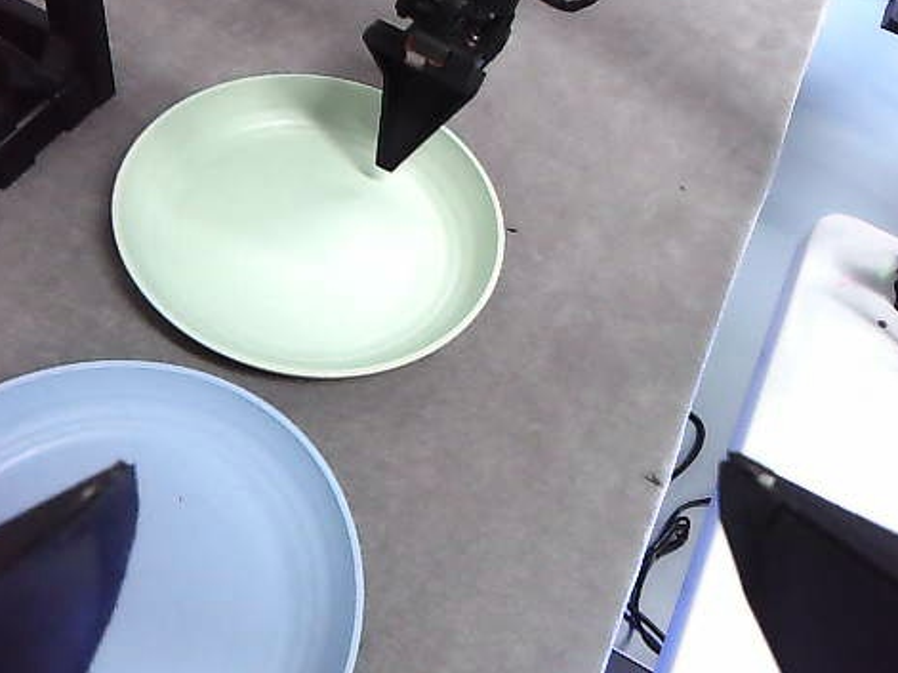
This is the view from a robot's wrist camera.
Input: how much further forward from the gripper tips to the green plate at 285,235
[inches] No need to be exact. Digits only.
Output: 13
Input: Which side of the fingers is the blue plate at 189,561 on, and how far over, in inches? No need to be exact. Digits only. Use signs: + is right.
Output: -1
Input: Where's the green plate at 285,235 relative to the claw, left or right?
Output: left
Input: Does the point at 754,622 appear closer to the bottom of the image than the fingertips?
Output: yes
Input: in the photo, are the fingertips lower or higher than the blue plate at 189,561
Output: higher
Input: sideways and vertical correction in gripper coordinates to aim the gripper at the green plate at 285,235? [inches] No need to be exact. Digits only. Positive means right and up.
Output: (-3, -2)
